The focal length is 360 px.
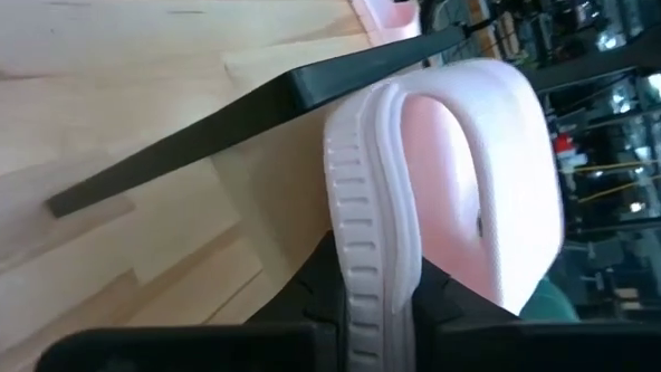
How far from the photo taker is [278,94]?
0.281 feet

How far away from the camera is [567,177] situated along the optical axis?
4.237 meters

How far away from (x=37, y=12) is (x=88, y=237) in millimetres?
128

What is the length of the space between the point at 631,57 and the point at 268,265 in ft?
2.098

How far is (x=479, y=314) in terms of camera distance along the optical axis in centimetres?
6.2

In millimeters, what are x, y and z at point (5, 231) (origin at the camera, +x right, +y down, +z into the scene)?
(-155, 22, 173)

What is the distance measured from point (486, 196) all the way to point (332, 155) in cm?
5.8

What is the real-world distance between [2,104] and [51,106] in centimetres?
2.0

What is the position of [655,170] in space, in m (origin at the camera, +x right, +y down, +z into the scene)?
(3.584, -0.172, 3.927)

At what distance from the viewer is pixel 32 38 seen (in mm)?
198

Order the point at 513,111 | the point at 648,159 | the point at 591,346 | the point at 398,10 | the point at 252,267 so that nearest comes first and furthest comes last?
1. the point at 591,346
2. the point at 513,111
3. the point at 252,267
4. the point at 398,10
5. the point at 648,159

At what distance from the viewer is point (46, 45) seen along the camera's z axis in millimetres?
202

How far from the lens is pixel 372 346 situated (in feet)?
0.240

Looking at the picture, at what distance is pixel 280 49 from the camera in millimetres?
369

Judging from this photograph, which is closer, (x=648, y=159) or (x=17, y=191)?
(x=17, y=191)

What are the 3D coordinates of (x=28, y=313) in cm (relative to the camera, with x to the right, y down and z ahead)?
(-14.4, 6.1, 17.3)

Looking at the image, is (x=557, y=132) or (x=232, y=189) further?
(x=557, y=132)

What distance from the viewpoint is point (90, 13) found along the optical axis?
225 millimetres

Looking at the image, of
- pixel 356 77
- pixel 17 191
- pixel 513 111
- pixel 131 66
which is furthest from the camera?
pixel 131 66

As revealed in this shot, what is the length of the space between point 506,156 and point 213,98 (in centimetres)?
23.3

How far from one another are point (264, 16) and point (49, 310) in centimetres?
30.0

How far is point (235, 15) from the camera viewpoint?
0.327 m

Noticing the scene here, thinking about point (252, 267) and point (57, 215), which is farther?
point (252, 267)
